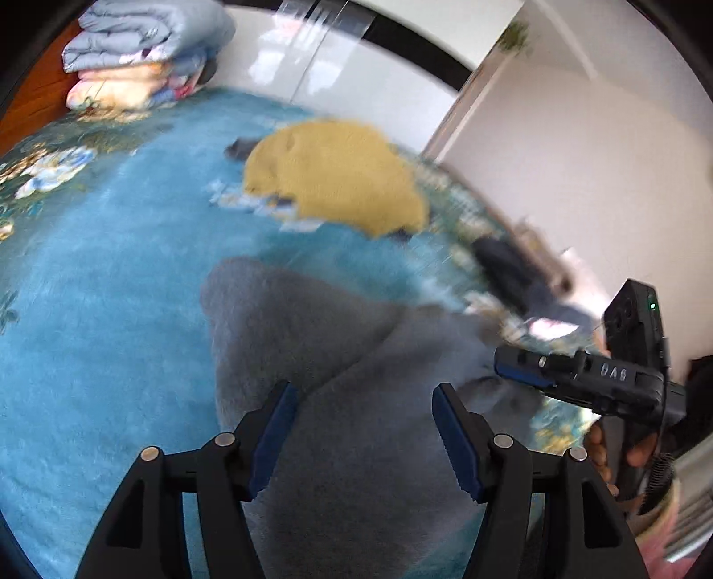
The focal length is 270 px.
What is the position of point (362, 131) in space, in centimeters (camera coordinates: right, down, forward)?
(0.4, -35.3, 44.6)

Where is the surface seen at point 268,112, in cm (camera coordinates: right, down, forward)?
(-34.5, -75.5, 77.8)

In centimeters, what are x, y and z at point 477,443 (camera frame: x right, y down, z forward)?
(3.8, 4.2, 7.5)

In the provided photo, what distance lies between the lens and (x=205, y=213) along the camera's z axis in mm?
306

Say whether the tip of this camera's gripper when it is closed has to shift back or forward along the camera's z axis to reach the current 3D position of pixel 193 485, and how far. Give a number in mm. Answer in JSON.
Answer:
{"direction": "back", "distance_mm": 71}

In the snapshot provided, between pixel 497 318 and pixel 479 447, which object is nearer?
pixel 479 447

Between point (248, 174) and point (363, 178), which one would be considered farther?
point (363, 178)

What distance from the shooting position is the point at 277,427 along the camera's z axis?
0.091 meters

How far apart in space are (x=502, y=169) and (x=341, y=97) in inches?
71.01

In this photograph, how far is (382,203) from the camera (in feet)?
1.385

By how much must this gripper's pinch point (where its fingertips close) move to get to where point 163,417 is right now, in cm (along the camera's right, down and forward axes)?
(-14.0, 3.9, 1.7)

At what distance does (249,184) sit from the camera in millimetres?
352

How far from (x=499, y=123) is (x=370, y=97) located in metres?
1.830

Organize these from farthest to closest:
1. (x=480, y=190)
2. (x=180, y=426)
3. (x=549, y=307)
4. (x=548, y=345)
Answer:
(x=480, y=190), (x=548, y=345), (x=549, y=307), (x=180, y=426)

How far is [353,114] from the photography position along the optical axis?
142.8 centimetres

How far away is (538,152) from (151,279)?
2.883 metres

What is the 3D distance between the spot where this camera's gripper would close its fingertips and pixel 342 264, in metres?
0.249

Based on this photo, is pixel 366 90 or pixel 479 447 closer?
pixel 479 447

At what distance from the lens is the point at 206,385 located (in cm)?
18.0

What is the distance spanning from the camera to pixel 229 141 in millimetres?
481

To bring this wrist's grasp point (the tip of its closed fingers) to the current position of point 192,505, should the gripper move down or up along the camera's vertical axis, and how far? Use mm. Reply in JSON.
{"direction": "down", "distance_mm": 89}

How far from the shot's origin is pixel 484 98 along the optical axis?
7.585 ft

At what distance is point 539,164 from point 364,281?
2.585 metres

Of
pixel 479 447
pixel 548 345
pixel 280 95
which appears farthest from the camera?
pixel 280 95

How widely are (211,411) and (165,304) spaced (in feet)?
0.363

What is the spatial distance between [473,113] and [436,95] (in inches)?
66.31

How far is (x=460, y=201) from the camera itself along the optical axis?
992 millimetres
